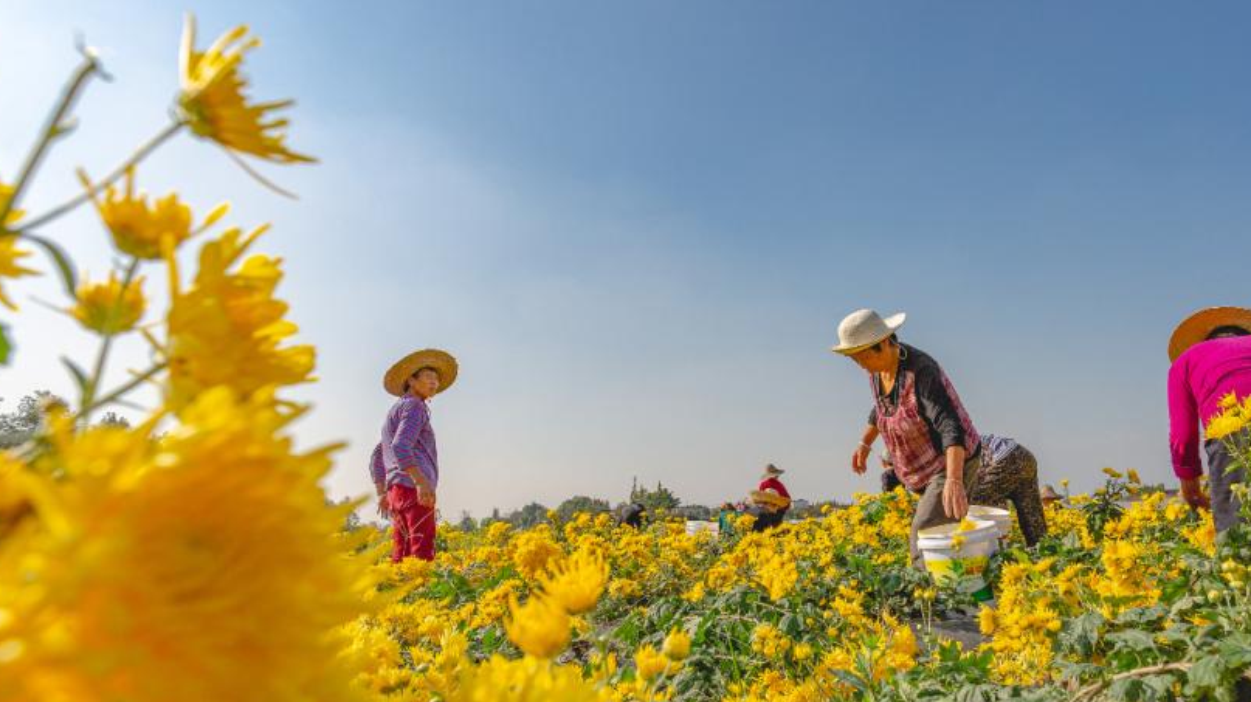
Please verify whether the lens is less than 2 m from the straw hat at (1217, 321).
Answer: no
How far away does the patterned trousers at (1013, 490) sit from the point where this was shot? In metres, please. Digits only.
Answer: 4.87
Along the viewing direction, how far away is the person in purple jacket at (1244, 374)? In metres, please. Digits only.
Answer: 2.92
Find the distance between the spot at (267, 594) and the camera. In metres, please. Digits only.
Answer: 0.68
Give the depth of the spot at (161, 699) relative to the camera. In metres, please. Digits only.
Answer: 0.65
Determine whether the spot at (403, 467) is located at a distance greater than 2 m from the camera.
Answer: yes
